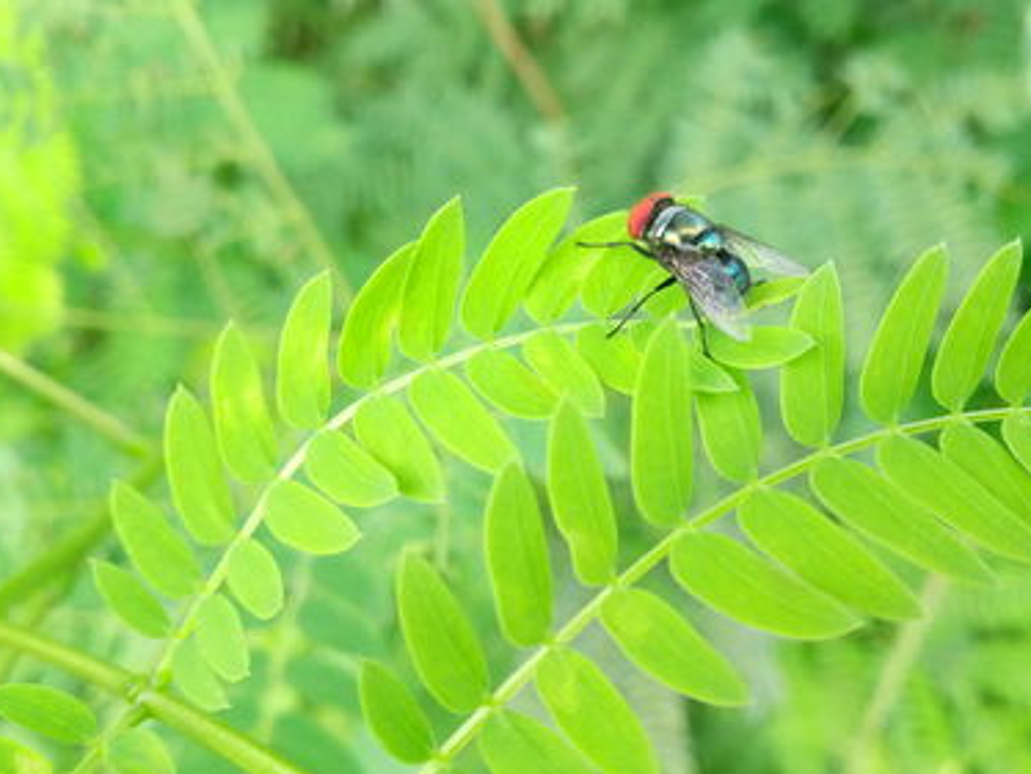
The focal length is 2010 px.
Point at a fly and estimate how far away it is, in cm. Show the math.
Position in the image: (698, 263)
Endpoints: (629, 227), (806, 274)
Size in pixels = √((806 - 629)² + (274 - 227)²) = 183 px
Physical size ≈ 1.0 cm
Distance = focal length × physical size / size in pixels = 2010 × 1.0 / 183 = 11.0 cm
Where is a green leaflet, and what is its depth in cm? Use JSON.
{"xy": [662, 431], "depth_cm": 9.7}
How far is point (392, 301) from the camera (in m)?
0.105
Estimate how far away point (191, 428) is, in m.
0.104
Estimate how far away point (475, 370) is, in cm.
10.7
